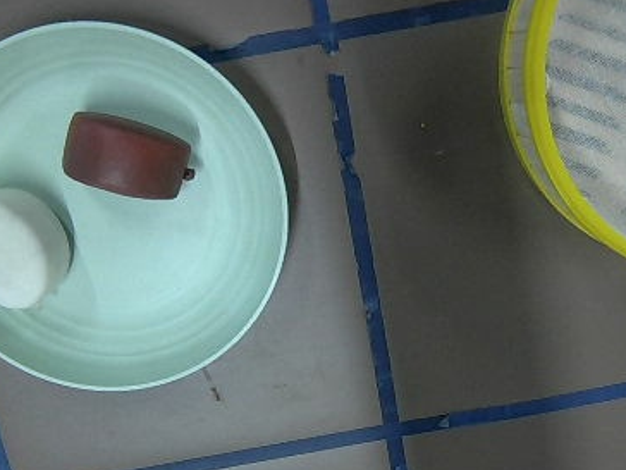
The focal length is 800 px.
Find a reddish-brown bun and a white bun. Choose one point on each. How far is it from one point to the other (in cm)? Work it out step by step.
Reddish-brown bun: at (131, 154), depth ~ 40.1 cm
White bun: at (12, 248), depth ~ 41.4 cm
Difference across the image ~ 8.0 cm
Depth difference = 41.4 - 40.1 = 1.3 cm
Total distance = sqrt(difference across the image**2 + depth difference**2) = sqrt(8.0**2 + 1.3**2) = 8.1 cm
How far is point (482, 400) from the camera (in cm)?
49.3
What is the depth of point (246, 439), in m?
0.49
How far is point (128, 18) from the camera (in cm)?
42.6
